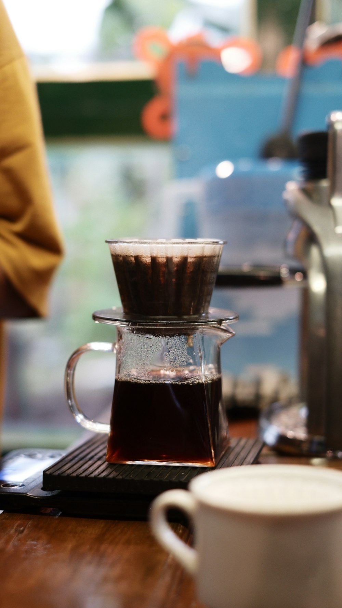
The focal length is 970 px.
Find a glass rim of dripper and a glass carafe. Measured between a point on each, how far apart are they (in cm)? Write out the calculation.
Glass rim of dripper: pixel (164, 321), depth ≈ 74.9 cm
Glass carafe: pixel (163, 389), depth ≈ 75.2 cm
Offset in the image plane ≈ 5.3 cm
Depth offset = 75.2 - 74.9 = 0.3 cm
Straight-line distance = sqrt(offset in the image plane^2 + depth offset^2) = sqrt(5.3^2 + 0.3^2) = 5.3 cm
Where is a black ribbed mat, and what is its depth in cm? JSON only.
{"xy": [134, 476], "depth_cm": 73.0}
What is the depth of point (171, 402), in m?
0.751
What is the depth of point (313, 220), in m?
0.930
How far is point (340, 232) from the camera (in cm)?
91.3
